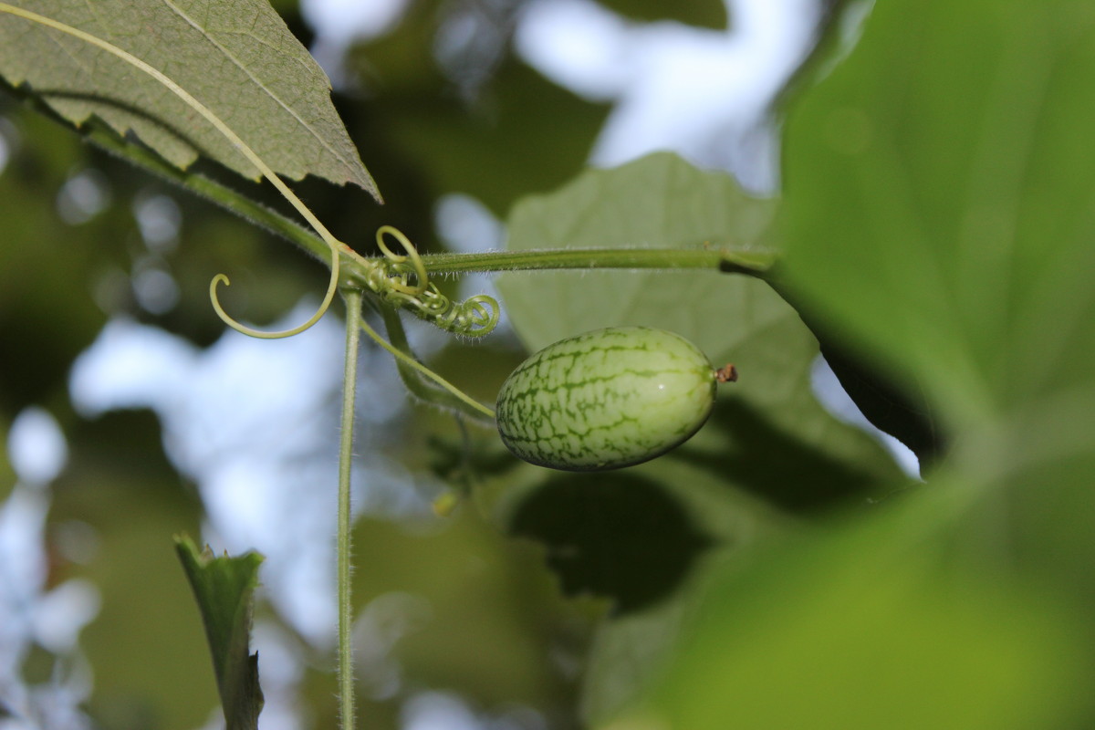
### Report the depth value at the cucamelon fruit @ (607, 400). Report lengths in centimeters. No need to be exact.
14 cm

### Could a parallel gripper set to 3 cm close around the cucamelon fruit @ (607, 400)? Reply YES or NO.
YES

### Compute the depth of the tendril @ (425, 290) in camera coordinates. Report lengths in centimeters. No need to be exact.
16 cm

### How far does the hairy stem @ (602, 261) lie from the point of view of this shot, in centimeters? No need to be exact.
15 cm

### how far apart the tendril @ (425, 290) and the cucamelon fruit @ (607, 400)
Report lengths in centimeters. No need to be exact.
3 cm

